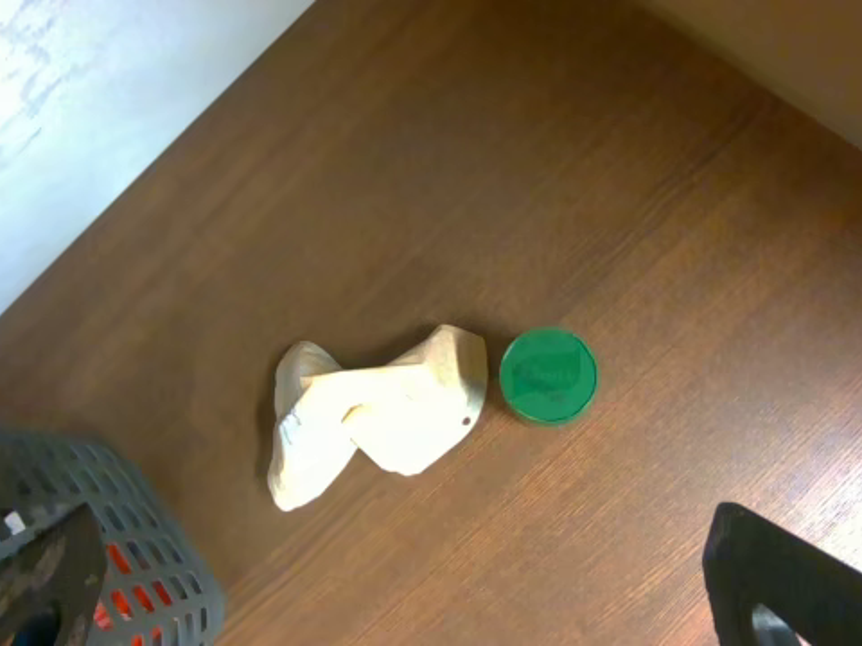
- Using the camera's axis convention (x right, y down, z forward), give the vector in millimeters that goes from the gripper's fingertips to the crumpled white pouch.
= [-30, 40, 357]
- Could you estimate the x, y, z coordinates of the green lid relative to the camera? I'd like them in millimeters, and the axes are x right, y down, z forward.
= [95, 38, 399]
